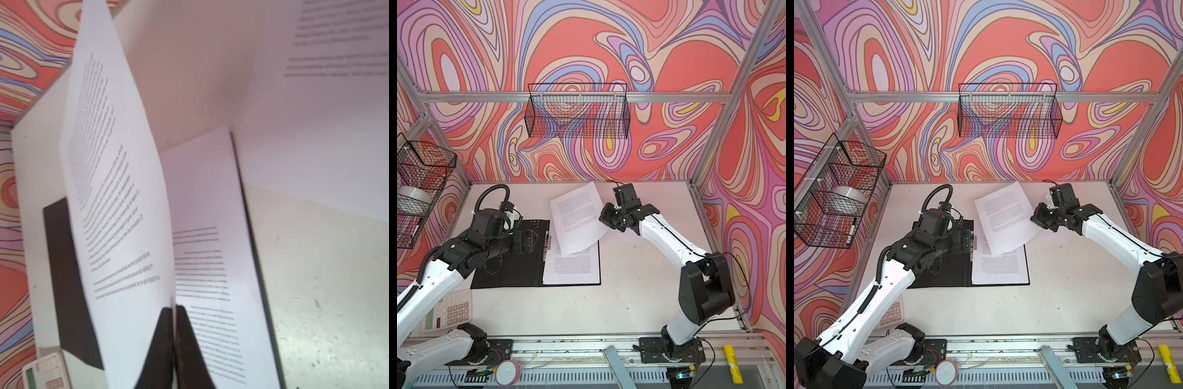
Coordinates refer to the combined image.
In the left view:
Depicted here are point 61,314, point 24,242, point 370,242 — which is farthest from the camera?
point 24,242

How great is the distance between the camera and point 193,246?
0.276 m

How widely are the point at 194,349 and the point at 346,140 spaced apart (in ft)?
0.660

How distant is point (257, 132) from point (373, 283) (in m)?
0.156

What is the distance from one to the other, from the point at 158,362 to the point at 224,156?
212mm

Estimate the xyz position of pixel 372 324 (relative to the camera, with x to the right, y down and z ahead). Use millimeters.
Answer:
(143, 98, 194)

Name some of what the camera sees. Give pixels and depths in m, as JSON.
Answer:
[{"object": "grey calculator", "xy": [46, 374], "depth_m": 0.466}]

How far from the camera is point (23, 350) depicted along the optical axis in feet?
1.880

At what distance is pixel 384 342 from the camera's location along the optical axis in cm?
19.2

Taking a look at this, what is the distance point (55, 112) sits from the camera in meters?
0.446

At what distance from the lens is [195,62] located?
0.879 ft

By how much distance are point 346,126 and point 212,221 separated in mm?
149

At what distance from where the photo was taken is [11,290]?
57.2 cm

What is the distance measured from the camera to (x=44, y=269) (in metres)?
0.502

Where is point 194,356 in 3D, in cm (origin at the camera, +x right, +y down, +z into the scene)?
(0.0, 4.6, 6.6)

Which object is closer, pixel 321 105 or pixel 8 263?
pixel 321 105

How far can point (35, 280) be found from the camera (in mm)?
534

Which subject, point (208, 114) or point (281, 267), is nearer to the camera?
point (281, 267)
